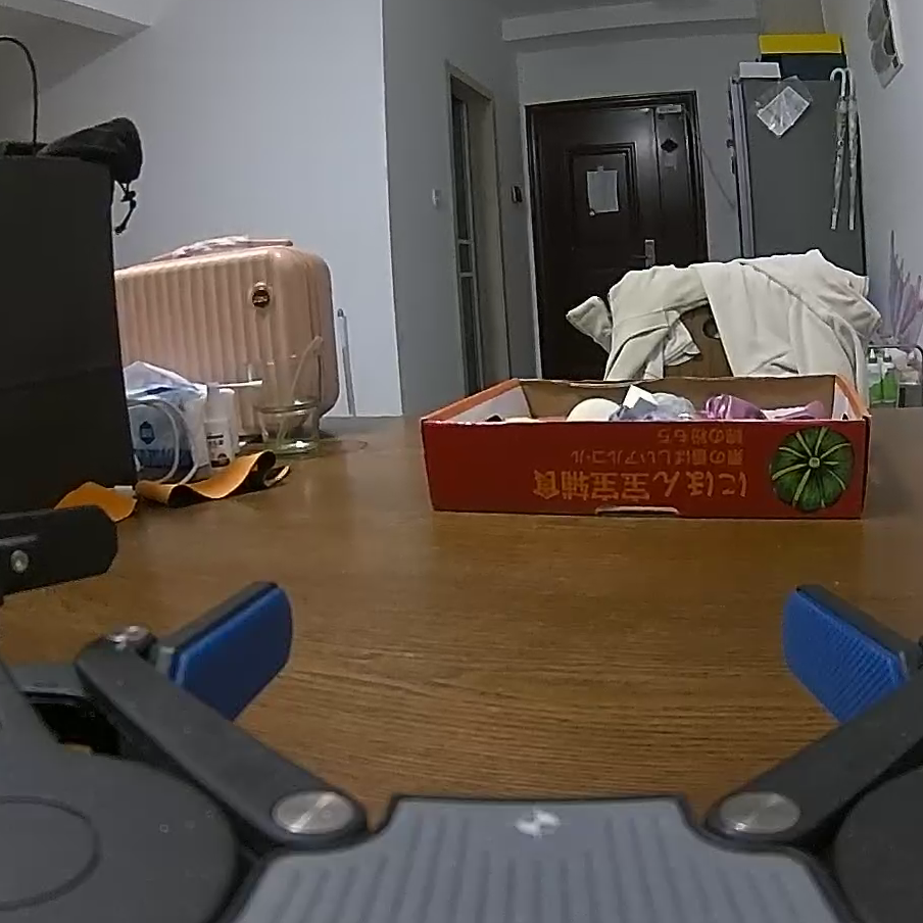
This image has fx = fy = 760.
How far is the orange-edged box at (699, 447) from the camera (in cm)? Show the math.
Real span ≈ 32.0 cm
Edge pixels: (424, 447), (868, 447)
Span in pixels = 868 - 424 = 444 px
Depth = focal length × real span / span in pixels = 760 × 32.0 / 444 = 54.8 cm
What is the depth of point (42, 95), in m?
3.362
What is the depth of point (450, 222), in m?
3.739
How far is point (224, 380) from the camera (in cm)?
86.2
